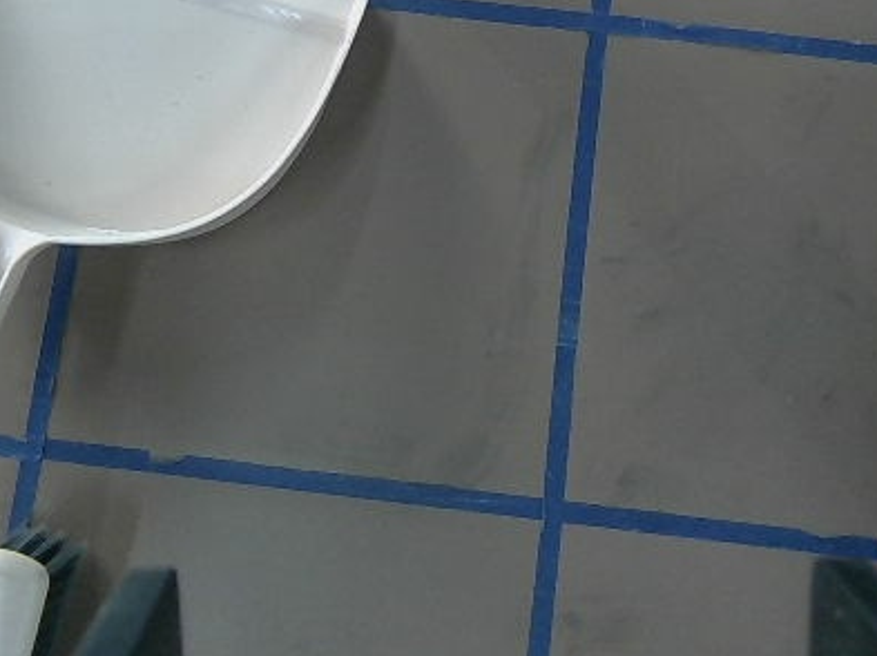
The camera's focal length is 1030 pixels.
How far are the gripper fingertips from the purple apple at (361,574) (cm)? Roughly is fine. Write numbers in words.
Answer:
can't see any purple apple
Can the camera see the dustpan right now? (Y/N)
Answer:
Y
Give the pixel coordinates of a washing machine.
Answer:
not in frame
